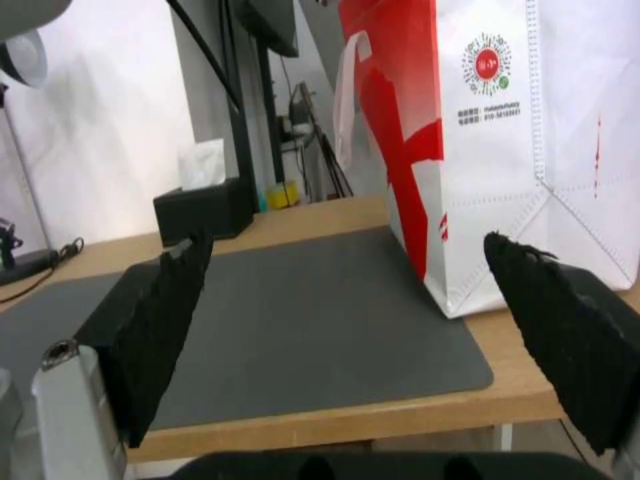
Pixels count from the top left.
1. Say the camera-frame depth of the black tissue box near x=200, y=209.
0.763 meters
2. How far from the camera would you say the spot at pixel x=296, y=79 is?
2.933 meters
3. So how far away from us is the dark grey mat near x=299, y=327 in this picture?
0.412 meters
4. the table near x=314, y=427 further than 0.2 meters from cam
yes
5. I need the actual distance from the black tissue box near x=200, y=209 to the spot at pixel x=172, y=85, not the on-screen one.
0.316 meters
